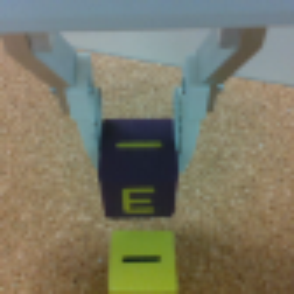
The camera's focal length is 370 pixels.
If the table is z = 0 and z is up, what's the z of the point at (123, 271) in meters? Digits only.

0.037

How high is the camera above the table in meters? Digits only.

0.219

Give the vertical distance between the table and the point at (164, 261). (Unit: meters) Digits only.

0.037

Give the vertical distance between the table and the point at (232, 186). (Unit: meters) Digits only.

0.000

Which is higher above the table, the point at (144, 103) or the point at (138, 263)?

point at (138, 263)

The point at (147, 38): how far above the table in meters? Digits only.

0.020

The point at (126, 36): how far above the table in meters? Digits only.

0.019

